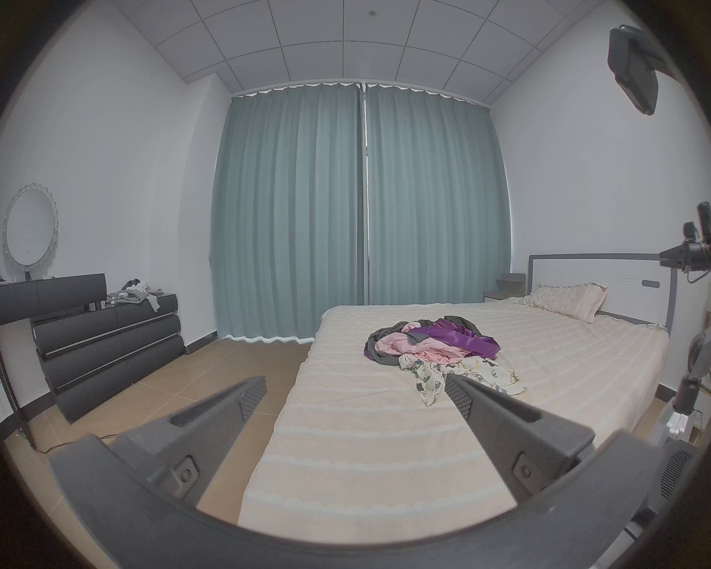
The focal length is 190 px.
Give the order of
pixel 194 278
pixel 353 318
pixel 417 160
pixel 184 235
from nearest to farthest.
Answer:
1. pixel 353 318
2. pixel 184 235
3. pixel 194 278
4. pixel 417 160

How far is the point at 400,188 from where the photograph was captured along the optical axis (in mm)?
1698

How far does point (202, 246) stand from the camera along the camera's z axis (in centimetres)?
157.4

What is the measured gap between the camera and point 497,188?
1735 mm

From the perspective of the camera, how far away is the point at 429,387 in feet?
1.364

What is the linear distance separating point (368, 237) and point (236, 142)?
5.968 feet

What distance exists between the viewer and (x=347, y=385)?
1.575ft

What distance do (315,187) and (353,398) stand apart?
1.770 m

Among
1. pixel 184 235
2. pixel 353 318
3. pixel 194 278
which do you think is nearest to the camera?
pixel 353 318

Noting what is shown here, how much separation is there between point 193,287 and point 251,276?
0.576 m

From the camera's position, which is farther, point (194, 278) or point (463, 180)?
point (463, 180)

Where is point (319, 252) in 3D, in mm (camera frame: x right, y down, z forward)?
(-327, -298, 1745)

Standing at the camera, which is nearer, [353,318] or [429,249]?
[353,318]

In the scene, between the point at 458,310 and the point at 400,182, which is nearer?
the point at 458,310

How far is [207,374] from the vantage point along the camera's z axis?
110.3cm

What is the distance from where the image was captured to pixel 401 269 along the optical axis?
70.03 inches

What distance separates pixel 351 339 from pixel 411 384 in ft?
1.277

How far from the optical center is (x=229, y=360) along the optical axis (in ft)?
4.478

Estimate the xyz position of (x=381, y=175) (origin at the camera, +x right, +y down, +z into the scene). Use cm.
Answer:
(25.4, -104.7, 167.5)

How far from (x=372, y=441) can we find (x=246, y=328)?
1920 millimetres

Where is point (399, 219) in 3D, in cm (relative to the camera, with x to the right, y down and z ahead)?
(42.1, -61.2, 173.0)

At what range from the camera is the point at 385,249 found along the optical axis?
5.740ft

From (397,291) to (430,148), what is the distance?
1542 mm
